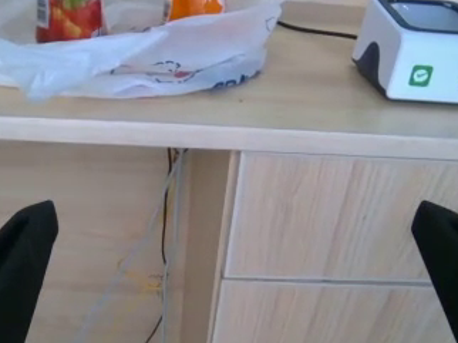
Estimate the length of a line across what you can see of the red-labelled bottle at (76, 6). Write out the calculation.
Actual size ~ 5.3 cm
Edges: (37, 6), (101, 6)
Size in pixels = 101 - 37 = 64 px
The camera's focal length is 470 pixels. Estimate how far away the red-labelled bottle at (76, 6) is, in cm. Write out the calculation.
Depth = focal length * actual size / size in pixels = 470 * 5.3 / 64 = 38.9 cm
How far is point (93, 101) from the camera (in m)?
0.366
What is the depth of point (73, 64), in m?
0.294
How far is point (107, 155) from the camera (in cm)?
85.0
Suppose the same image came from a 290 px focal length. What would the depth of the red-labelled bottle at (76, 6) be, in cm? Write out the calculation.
Depth = focal length * actual size / size in pixels = 290 * 5.3 / 64 = 24.0 cm
